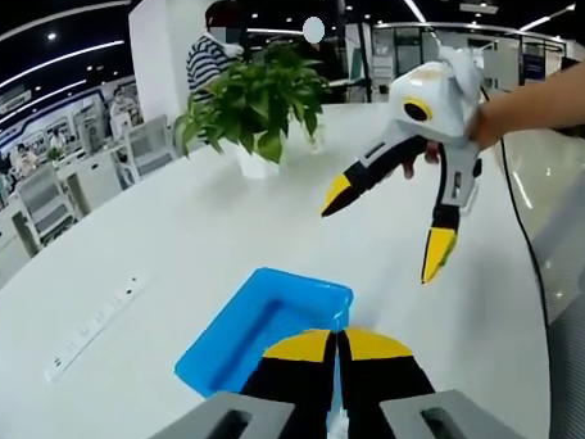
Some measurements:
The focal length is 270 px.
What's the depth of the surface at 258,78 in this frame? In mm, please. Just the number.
571
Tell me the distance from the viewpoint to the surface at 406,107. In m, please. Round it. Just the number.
0.20
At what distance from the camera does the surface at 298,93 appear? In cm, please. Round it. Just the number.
56
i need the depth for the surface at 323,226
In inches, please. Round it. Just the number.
19
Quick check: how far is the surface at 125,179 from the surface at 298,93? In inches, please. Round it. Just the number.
96
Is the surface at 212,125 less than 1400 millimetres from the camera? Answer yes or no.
Yes
